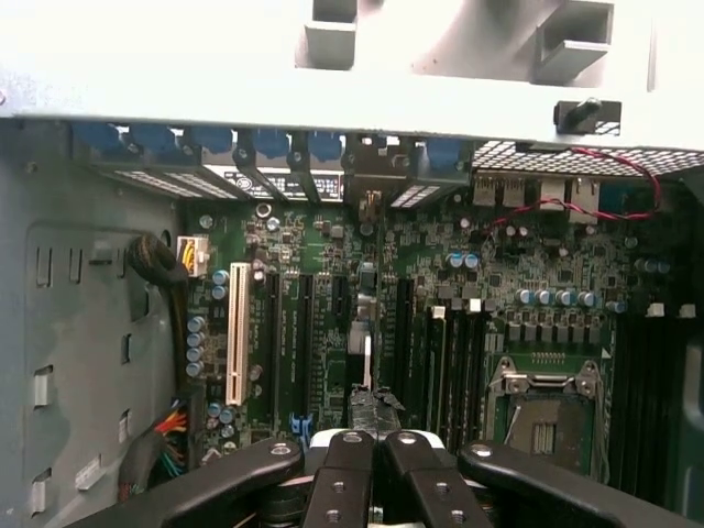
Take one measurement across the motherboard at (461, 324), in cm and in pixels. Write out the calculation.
True span ~ 27.4 cm
Edge pixels: (189, 309), (616, 333)
Span in the image = sqrt((616 - 189)**2 + (333 - 309)**2) = 428 px
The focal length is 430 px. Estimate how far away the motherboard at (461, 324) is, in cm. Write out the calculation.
Depth = focal length * true span / span in the image = 430 * 27.4 / 428 = 27.5 cm
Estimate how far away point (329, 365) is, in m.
0.275
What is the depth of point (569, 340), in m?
0.272
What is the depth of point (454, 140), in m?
0.148
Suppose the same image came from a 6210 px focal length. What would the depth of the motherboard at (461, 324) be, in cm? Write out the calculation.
Depth = focal length * true span / span in the image = 6210 * 27.4 / 428 = 397.6 cm
